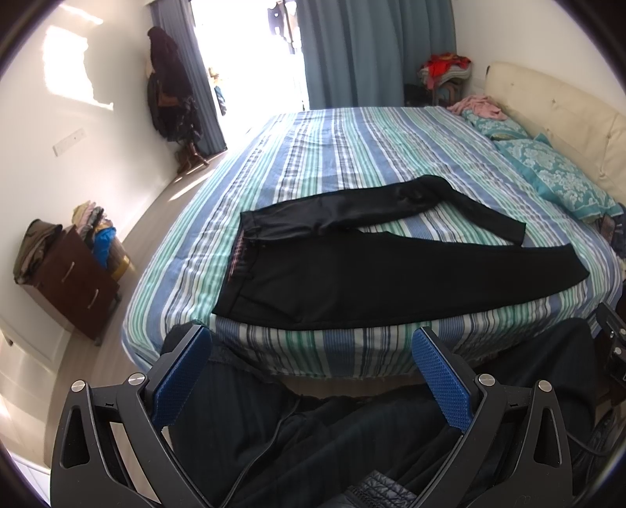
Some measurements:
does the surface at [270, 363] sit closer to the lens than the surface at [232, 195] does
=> Yes
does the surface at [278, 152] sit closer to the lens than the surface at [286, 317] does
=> No
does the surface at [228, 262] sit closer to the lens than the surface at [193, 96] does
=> Yes
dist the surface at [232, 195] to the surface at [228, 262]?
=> Around 34.9 cm
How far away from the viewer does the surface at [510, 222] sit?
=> Around 51.1 cm
